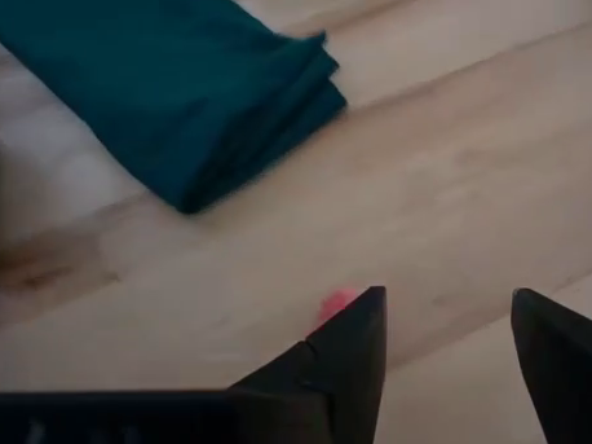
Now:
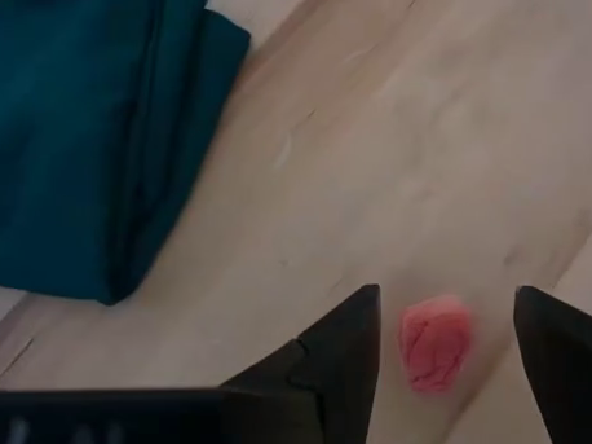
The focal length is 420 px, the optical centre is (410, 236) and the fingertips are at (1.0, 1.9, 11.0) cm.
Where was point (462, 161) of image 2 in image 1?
[441, 223]
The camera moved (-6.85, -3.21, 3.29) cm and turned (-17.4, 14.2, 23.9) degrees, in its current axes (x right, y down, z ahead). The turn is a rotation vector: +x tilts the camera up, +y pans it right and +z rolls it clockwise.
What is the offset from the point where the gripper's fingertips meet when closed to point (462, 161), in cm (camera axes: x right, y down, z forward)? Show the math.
Same point in image 1: (441, 223)
Lens distortion: small
Corrected for the turn = (441, 223) rotated by (17.4, -14.2, -23.9) degrees = (300, 102)
Disparity in x = 300 − 462 = -162 px
Pixels from centre = 300 − 410 = -110 px
Depth = (focal length × move right − pixels from centre × move ahead) ÷ disparity = (420 × (-6.85) − (-110) × 3.29) ÷ (-162) = (-2877 − (-361.9)) ÷ (-162) = -2515.1 ÷ (-162) = 15.5 cm
Right of the camera = (x − centre x) × depth ÷ focal length = (462 − 410) × 15.5 ÷ 420 = 1.9 cm
Down from the camera = (y − centre y) × depth ÷ focal length = (161 − 236) × 15.5 ÷ 420 = -2.8 cm
From the fingertips = (right, down, depth) − fingertips = (1.9, -2.8, 15.5) − (1.0, 1.9, 11.0) = (0.9, -4.7, 4.5) cm
Is that point where the fingertips would close? no
